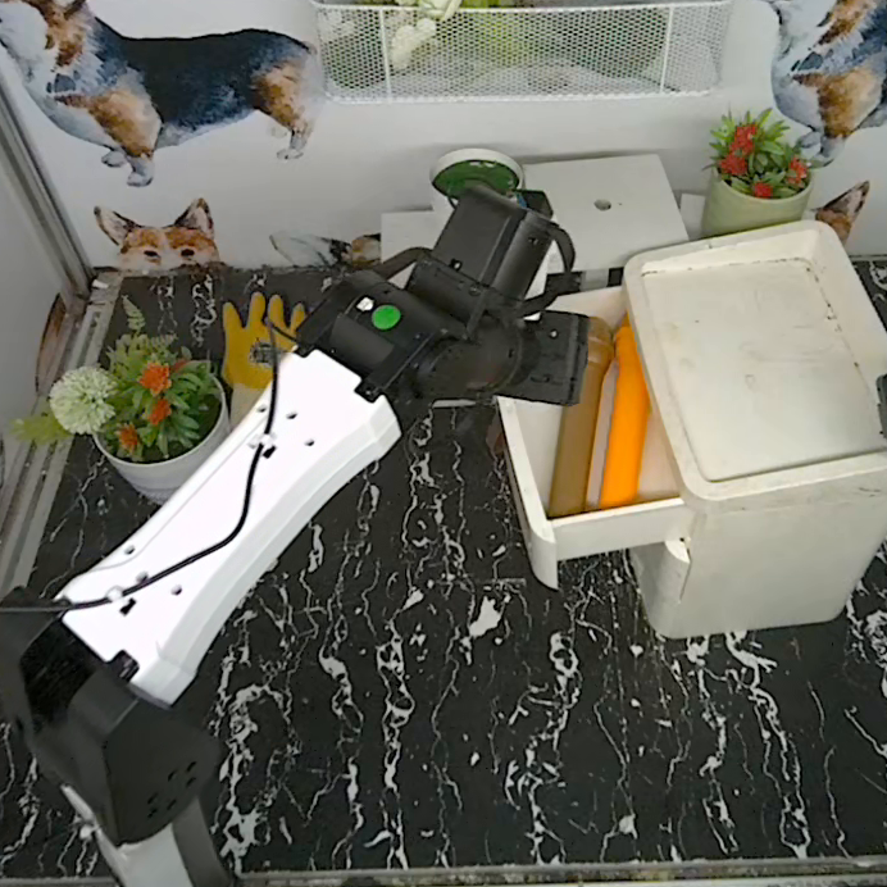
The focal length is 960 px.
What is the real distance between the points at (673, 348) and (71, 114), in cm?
73.5
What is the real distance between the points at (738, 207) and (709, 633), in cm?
42.1
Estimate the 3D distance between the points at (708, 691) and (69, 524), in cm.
67.2
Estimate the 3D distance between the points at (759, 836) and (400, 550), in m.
0.42
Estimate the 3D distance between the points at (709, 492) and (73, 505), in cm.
68.5
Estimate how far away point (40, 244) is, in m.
1.17
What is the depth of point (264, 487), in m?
0.47
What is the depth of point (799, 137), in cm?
114.0
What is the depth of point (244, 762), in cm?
85.3
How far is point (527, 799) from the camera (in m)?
0.83
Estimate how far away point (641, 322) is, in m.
0.86
